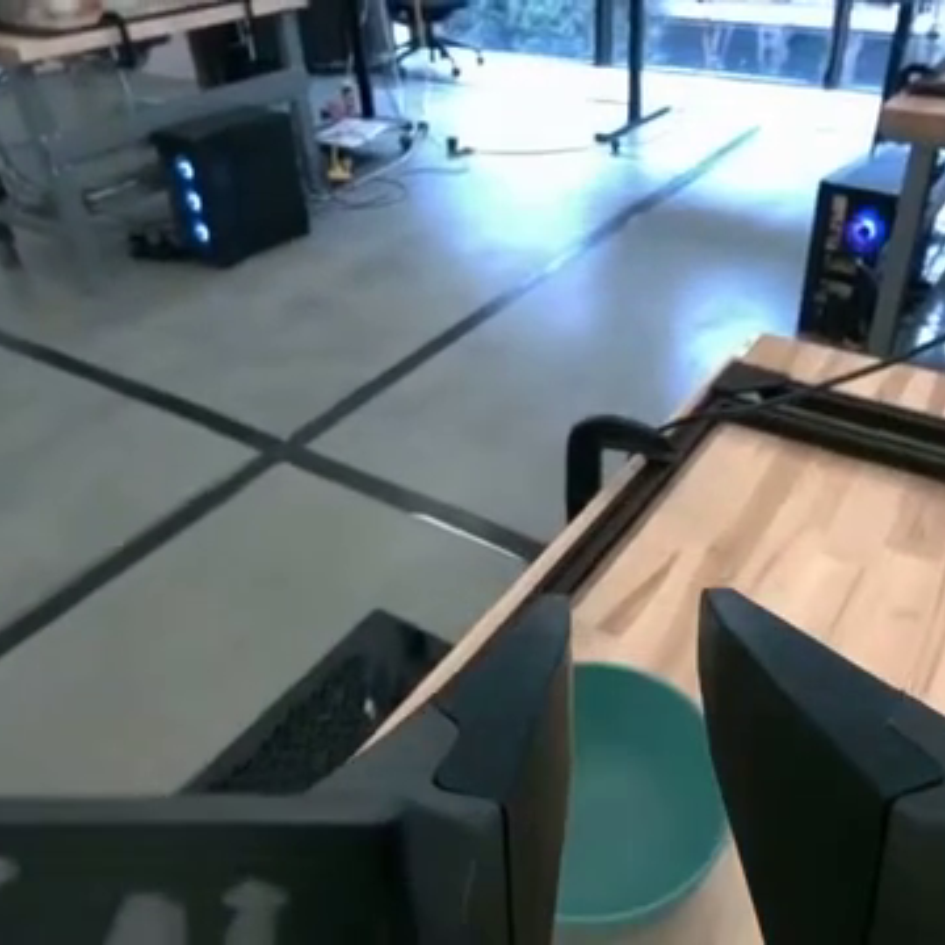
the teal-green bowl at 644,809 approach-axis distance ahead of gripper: 27.8 centimetres
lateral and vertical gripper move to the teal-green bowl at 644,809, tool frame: right 4.0 centimetres, down 27.2 centimetres
